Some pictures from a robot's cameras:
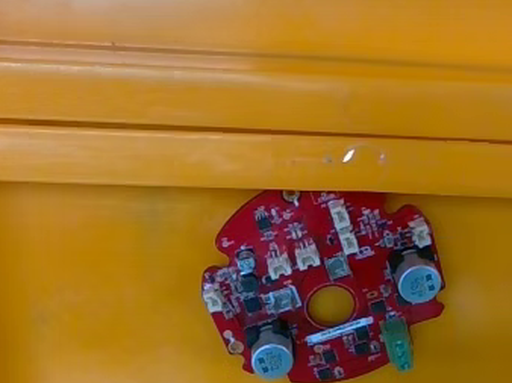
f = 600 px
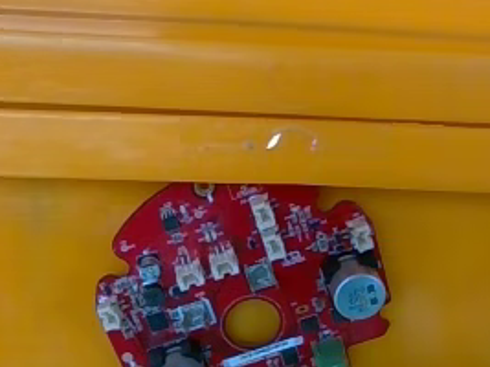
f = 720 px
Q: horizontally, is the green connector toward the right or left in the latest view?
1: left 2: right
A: 2
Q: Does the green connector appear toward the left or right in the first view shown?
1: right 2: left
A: 1
